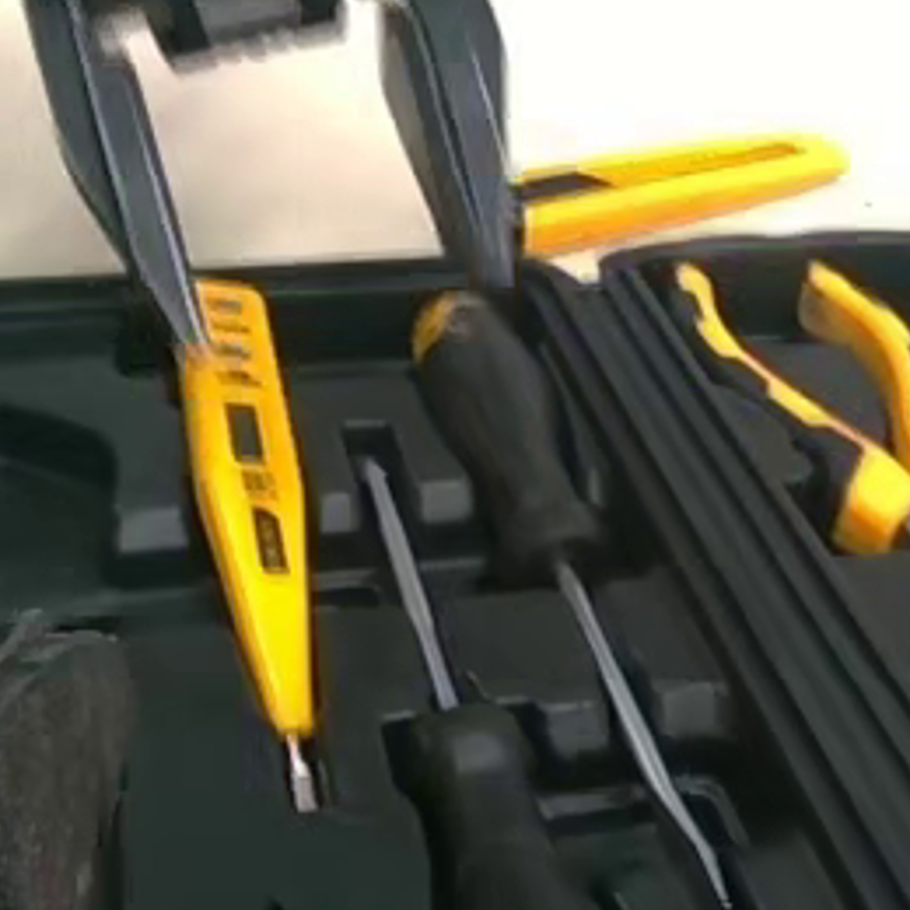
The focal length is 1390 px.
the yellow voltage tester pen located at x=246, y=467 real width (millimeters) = 16
